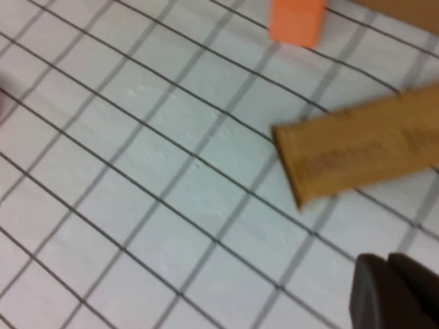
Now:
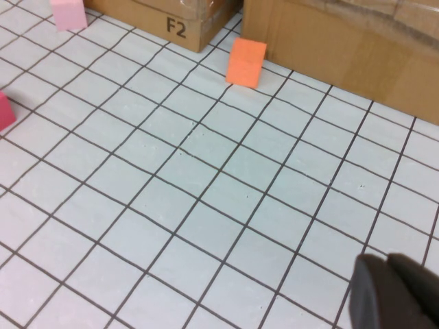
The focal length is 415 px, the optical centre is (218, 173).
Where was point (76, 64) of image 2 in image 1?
[72, 25]
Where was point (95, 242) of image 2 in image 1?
[80, 301]
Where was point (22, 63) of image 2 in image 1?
[10, 29]
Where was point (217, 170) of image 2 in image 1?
[246, 192]
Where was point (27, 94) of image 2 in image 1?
[13, 78]
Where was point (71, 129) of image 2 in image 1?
[63, 129]
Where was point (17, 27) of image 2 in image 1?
out of view
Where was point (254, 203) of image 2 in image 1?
[294, 250]
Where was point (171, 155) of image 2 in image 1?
[186, 168]
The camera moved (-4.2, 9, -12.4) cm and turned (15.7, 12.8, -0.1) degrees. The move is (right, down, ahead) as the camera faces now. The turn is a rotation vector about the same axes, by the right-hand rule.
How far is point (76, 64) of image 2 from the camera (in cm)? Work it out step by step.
Same point in image 1: (72, 25)
Lens distortion: small
With the camera's turn undone = (72, 25) rotated by (-15.7, -12.8, 0.1) degrees = (-30, 135)
Disparity in x = -30 - 76 = -106 px
Pixels from centre = -30 - 218 = -248 px
Depth = (focal length * move right - pixels from centre * move ahead) / disparity = (415 * (-4.2) - (-248) * (-12.4)) / (-106) = (-1743 - 3075.2) / (-106) = -4818.2 / (-106) = 45.5 cm
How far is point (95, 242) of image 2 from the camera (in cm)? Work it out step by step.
Same point in image 1: (80, 301)
Lens distortion: small
With the camera's turn undone = (80, 301) rotated by (-15.7, -12.8, 0.1) degrees = (-65, 467)
Disparity in y = 467 - 242 = 225 px
Pixels from centre = 467 - 173 = 294 px
Depth = (focal length * move down - pixels from centre * move ahead) / disparity = (415 * 9 - 294 * (-12.4)) / 225 = (3735 - (-3645.6)) / 225 = 7380.6 / 225 = 32.8 cm
